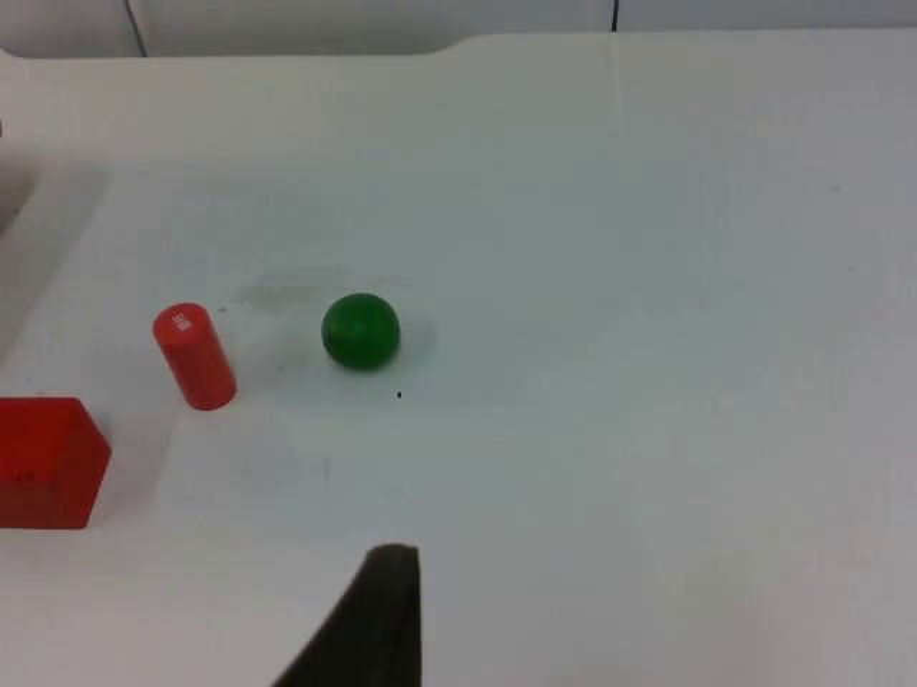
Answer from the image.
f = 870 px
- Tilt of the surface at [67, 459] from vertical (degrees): 1
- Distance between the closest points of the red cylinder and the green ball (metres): 0.051
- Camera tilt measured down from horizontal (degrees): 49
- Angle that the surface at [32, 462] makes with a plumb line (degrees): 78
